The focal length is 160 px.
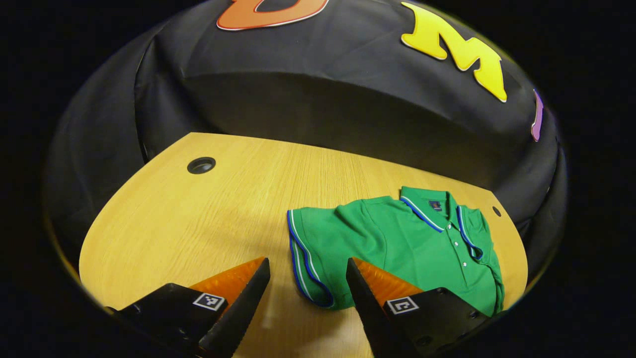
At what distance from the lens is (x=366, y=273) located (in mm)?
101
